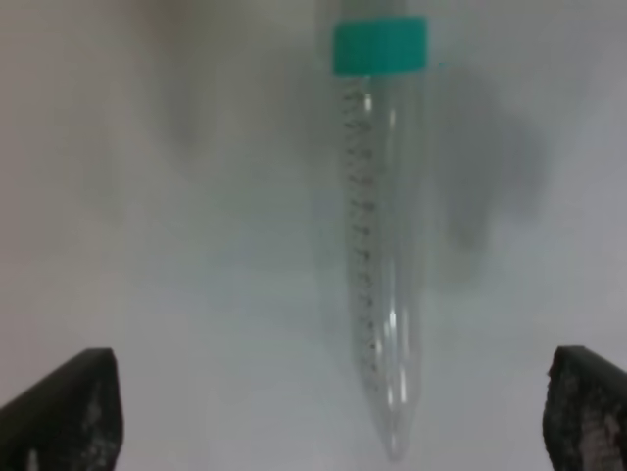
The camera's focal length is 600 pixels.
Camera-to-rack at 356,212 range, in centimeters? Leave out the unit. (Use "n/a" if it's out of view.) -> n/a
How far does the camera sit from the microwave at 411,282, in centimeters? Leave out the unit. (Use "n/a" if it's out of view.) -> n/a
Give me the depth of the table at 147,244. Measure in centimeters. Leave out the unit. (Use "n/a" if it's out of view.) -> 16.5
